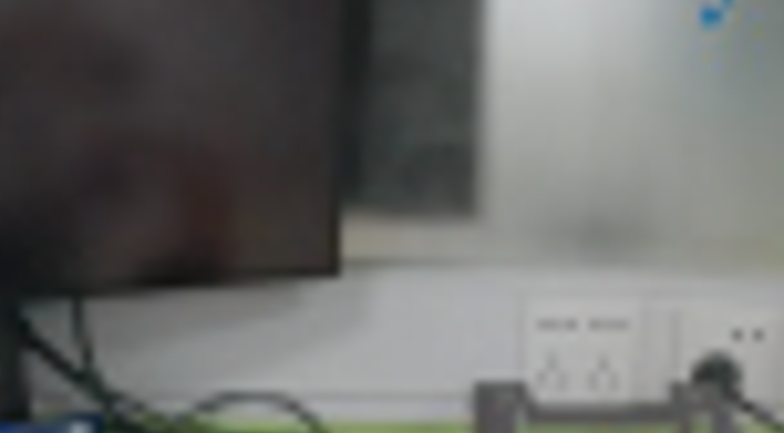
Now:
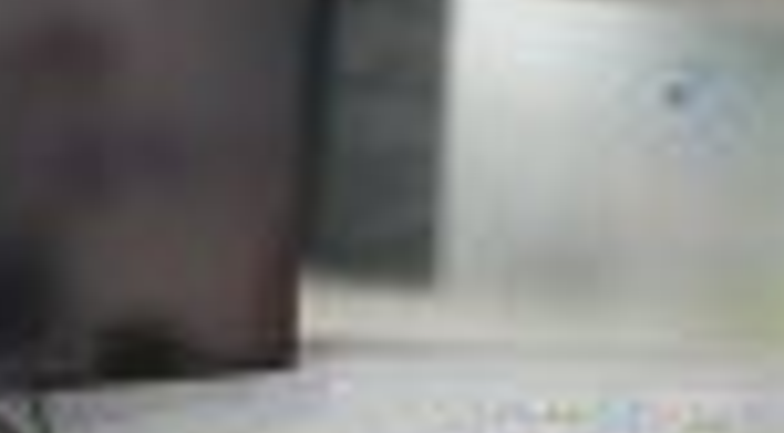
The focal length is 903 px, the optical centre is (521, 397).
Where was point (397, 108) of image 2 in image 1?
[437, 28]
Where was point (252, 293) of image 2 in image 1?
[296, 206]
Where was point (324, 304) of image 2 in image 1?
[366, 229]
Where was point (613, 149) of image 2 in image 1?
[649, 67]
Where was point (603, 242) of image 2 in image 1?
[641, 158]
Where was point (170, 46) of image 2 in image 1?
out of view
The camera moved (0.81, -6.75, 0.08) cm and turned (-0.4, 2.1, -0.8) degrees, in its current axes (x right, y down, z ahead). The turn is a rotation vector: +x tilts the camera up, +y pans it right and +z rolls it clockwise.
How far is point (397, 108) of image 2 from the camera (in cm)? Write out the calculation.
In image 1: (437, 28)
Lens distortion: too large to triangulate
Depth ~ 60.1 cm
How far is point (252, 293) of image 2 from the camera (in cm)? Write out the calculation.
In image 1: (296, 206)
Lens distortion: too large to triangulate
Depth ~ 56.7 cm
